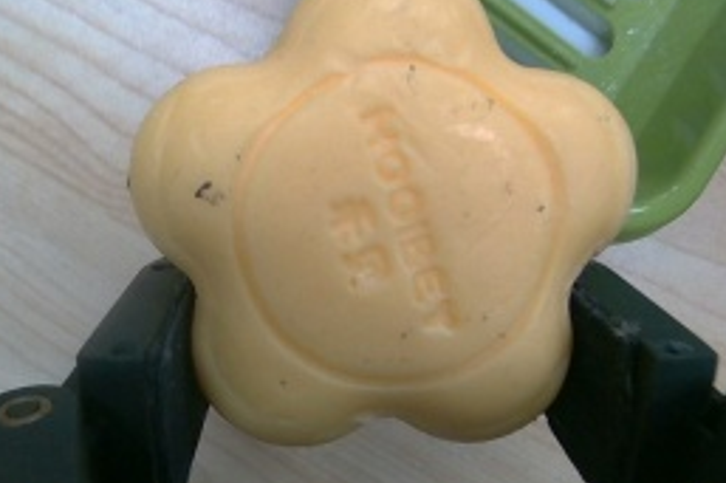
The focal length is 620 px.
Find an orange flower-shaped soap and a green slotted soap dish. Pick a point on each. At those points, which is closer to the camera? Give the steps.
Orange flower-shaped soap: at (382, 176), depth ≈ 6.8 cm
Green slotted soap dish: at (670, 15), depth ≈ 15.4 cm
Depths: 6.8 < 15.4
Closer to the camera: orange flower-shaped soap
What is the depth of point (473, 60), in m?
0.070
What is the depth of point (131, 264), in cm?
14.8
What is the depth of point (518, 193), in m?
0.069
